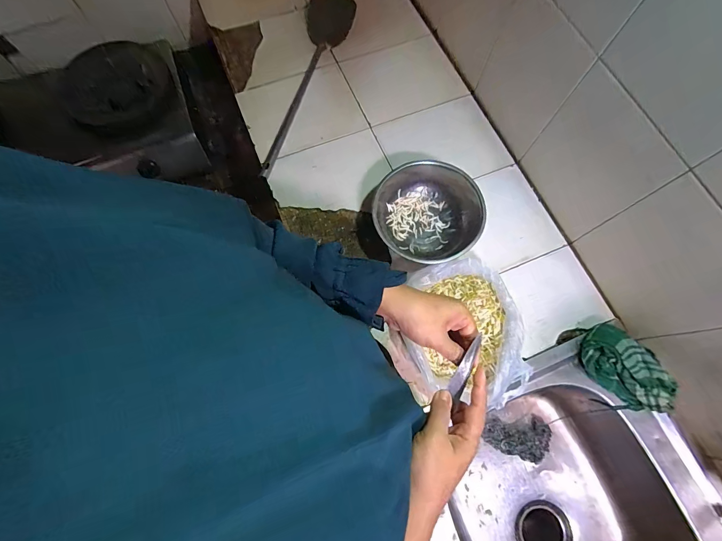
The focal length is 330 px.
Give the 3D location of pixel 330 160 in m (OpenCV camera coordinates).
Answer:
(-0.066, -0.242, 0.716)

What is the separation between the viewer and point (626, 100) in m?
0.47

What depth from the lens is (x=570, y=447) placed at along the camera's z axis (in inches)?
26.25

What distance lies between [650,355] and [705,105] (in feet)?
1.26

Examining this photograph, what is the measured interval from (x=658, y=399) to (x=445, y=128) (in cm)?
67.0

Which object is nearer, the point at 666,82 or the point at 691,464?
the point at 666,82

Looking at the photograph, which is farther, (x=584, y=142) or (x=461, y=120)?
(x=461, y=120)

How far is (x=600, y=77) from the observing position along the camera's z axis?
18.36 inches

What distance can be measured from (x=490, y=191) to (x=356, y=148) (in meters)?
0.29

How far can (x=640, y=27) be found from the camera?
418 mm

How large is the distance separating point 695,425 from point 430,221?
53.6 cm

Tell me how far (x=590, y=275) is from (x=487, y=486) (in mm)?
463

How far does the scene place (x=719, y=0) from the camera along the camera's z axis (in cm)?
38.3

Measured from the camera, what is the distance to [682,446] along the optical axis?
1.726 feet

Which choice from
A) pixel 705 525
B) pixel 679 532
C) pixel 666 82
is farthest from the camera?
pixel 679 532

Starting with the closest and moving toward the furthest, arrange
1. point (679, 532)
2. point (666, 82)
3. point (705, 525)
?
point (666, 82) → point (705, 525) → point (679, 532)

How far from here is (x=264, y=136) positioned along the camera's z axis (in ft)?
3.12

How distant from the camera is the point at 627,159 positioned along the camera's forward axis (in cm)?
50.7

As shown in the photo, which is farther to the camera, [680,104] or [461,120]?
[461,120]

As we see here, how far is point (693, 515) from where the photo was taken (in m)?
0.51

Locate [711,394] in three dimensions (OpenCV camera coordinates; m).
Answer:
(0.527, 0.187, 0.491)

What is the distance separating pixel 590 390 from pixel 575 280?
0.19 meters

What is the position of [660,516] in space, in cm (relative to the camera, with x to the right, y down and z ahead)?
(55.5, 45.7, 60.5)
